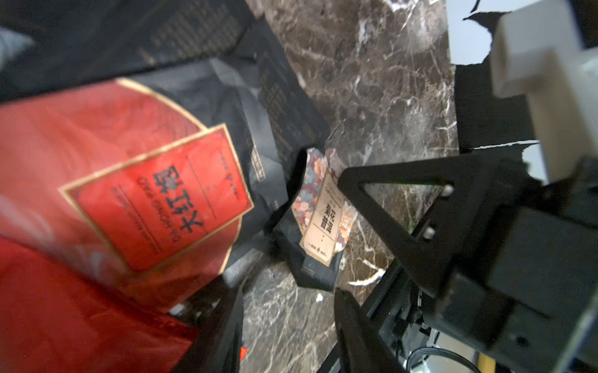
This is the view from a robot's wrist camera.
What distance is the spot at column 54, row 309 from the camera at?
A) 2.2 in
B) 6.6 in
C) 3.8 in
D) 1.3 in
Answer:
A)
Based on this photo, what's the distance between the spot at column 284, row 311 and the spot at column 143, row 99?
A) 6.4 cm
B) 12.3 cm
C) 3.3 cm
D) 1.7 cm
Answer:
B)
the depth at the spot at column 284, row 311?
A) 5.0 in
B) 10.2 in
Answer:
A)
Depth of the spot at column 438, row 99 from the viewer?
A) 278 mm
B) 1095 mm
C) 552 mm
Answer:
A)
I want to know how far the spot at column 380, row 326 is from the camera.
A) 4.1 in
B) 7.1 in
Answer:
B)
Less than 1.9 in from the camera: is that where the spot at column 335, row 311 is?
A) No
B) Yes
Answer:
A)
